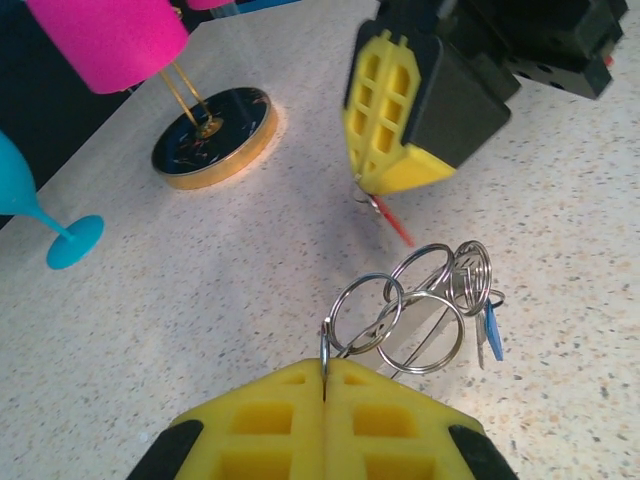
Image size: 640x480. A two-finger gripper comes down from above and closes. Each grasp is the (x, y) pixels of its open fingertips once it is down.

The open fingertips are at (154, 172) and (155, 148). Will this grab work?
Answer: No

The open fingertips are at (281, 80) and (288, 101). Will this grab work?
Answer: No

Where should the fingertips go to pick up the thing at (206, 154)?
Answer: [[174, 95], [200, 89]]

